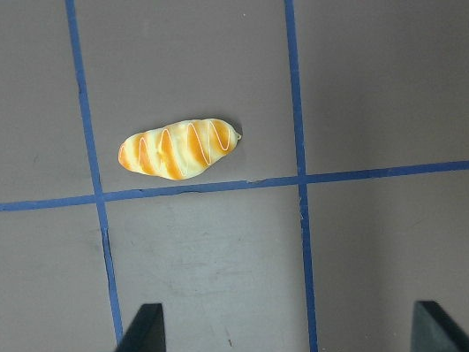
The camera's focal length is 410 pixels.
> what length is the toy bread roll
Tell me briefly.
Best guess, 13.6 centimeters.
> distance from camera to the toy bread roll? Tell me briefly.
Approximately 44.1 centimeters.
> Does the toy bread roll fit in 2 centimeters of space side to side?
no
